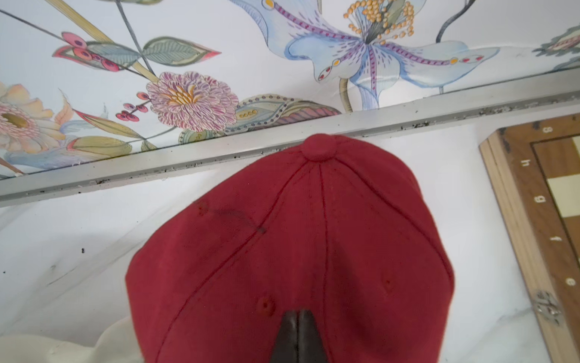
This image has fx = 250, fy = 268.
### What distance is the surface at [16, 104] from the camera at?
24.2 centimetres

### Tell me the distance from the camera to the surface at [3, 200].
33.7 centimetres

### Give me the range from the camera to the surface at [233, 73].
23.1 centimetres

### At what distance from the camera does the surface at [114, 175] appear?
31.2 centimetres

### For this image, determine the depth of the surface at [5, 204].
32.7 centimetres

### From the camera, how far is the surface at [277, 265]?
10.1 centimetres

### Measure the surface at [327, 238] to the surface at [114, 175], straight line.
31.3 centimetres

